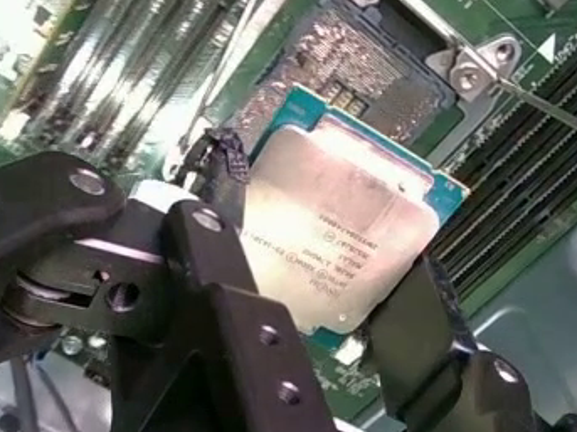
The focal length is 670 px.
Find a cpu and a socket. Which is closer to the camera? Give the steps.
Cpu: pixel (340, 231), depth ≈ 14.9 cm
Socket: pixel (349, 68), depth ≈ 20.3 cm
Compare the depths: 14.9 < 20.3
Answer: cpu
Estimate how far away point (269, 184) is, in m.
0.144
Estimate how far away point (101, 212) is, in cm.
10.5
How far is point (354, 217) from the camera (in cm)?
14.7
